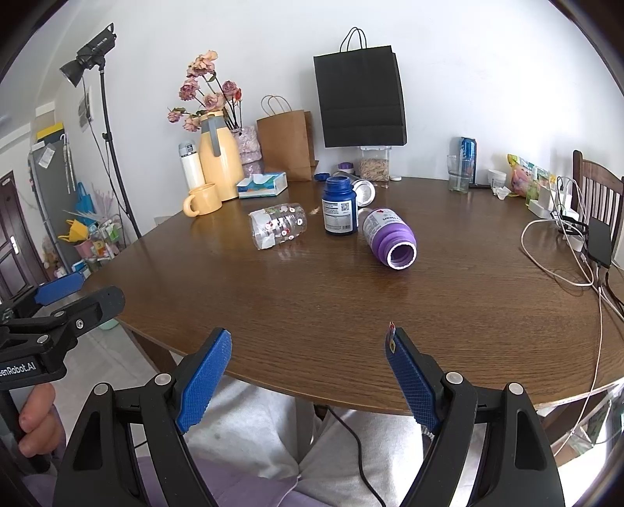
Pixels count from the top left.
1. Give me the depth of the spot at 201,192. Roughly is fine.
Roughly 0.64 metres
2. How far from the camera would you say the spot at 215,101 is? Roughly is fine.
Roughly 0.65 metres
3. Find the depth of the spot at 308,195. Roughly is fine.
Roughly 0.68 metres
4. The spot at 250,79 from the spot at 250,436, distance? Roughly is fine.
Roughly 1.10 metres
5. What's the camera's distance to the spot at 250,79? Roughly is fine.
Roughly 0.74 metres
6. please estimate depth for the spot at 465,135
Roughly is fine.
Roughly 0.61 metres
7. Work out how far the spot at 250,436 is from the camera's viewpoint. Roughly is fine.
Roughly 0.26 metres
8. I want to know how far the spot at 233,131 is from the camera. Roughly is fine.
Roughly 0.76 metres
